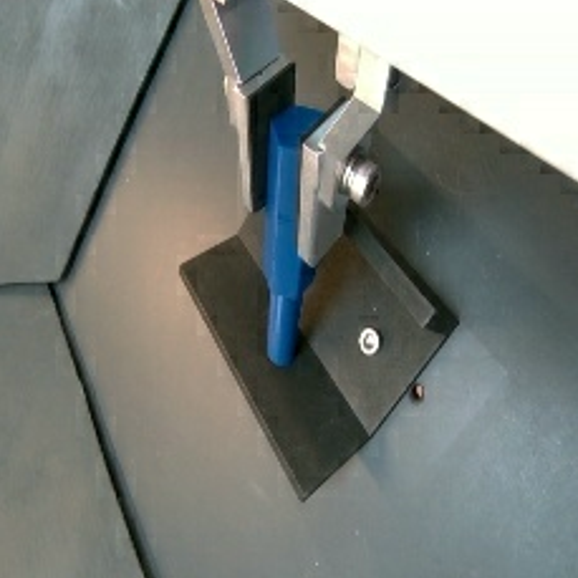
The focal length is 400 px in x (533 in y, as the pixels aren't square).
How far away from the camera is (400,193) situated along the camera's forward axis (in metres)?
0.199

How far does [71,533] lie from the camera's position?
0.270 metres

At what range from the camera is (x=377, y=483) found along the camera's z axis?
192 mm

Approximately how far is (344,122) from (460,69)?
49 millimetres

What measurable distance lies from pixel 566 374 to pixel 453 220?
2.56 inches

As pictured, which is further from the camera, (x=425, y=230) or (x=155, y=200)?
(x=155, y=200)

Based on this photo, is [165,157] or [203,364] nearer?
[203,364]

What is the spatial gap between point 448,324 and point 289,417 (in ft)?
0.256

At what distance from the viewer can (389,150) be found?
20.4cm

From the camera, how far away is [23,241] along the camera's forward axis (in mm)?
344

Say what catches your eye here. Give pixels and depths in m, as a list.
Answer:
- fixture (336, 372): 0.202 m

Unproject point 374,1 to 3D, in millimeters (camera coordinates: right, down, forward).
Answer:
(14, -37, 67)

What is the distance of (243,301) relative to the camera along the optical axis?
21.9 cm

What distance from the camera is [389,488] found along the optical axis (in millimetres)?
189

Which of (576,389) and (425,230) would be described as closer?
(576,389)

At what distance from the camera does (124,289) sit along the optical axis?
1.021ft

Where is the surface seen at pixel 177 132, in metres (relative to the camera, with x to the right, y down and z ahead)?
(-0.084, -0.088, 0.293)

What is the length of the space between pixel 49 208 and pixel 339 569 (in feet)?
1.042
